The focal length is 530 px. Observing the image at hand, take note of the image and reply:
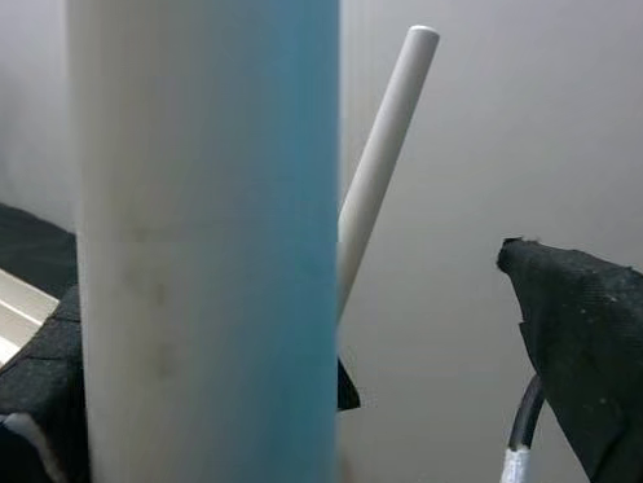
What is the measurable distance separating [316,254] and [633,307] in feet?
0.140

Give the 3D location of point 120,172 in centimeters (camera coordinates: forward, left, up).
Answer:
(5.8, 2.2, 0.8)

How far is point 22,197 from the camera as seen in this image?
0.847 meters

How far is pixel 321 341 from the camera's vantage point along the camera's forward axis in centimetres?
6.9

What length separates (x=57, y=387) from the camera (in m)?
0.061

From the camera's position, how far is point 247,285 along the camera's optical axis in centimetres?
6.1

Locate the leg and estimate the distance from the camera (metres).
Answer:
[205,235], 0.058 metres

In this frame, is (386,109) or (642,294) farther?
(386,109)

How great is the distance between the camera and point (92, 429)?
64mm

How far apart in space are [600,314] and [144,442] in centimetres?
6.2

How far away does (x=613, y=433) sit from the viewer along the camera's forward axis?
7.1 cm

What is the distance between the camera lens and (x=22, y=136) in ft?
2.721

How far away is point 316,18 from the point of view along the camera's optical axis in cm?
6.0

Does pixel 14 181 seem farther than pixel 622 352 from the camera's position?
Yes

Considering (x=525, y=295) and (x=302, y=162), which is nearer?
(x=302, y=162)

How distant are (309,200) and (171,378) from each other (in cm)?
2.6

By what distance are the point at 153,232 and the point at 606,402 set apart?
6.3cm

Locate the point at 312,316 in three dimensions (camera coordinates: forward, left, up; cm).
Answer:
(6.7, 0.1, -0.9)
